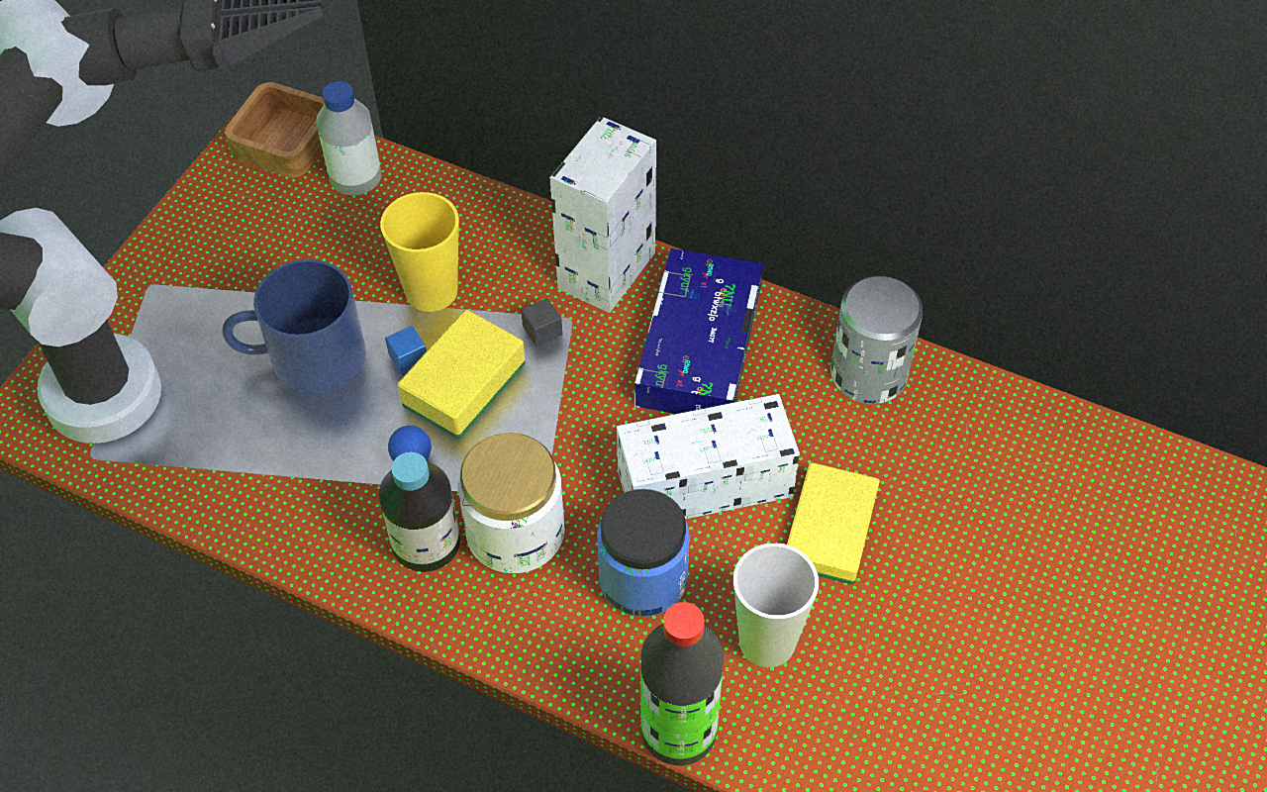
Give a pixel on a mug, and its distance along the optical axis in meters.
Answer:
(301, 311), 1.607 meters

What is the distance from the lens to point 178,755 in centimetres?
223.4

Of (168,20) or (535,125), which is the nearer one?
(168,20)

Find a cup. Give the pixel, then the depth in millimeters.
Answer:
[420, 231], 1612 millimeters

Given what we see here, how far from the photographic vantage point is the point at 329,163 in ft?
5.548

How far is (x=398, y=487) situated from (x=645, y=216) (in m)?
0.392

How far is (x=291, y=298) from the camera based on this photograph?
158.6 centimetres

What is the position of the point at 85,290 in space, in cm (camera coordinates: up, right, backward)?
(9.0, -46.6, -139.9)

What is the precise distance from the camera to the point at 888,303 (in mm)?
1496

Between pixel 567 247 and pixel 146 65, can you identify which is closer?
pixel 146 65

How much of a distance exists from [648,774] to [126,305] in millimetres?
984

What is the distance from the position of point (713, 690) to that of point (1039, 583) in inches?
14.15

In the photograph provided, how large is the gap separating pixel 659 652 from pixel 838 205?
2.517 ft

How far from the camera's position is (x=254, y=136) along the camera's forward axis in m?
1.763

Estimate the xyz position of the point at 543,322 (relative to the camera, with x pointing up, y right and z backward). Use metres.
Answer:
(0.071, -0.086, -1.586)

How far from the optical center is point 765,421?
1464mm

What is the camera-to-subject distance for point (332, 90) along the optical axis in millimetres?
1634

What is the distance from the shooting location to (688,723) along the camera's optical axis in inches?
50.85

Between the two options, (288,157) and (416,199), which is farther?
(288,157)
